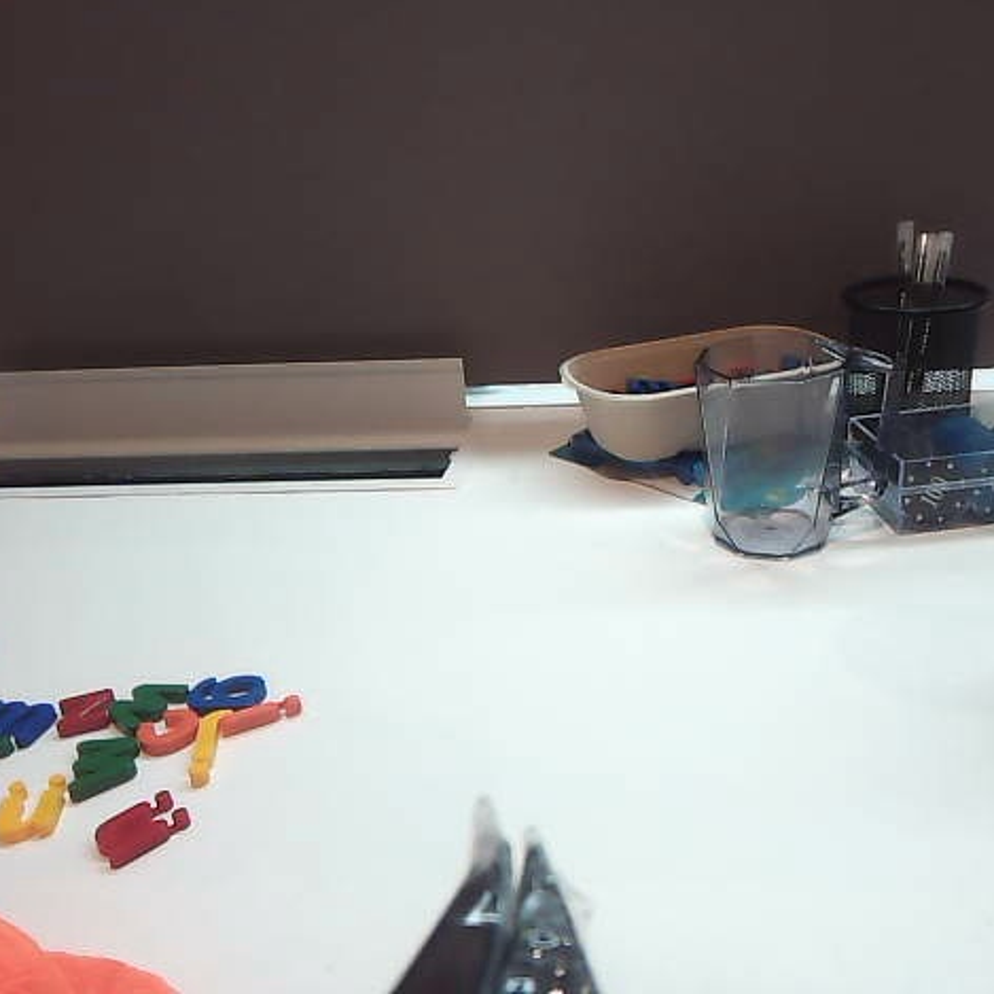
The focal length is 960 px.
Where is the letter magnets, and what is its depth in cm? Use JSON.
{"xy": [117, 749], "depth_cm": 38.6}
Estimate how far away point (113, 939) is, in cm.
30.7
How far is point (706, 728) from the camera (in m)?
0.386
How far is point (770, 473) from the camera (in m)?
0.496
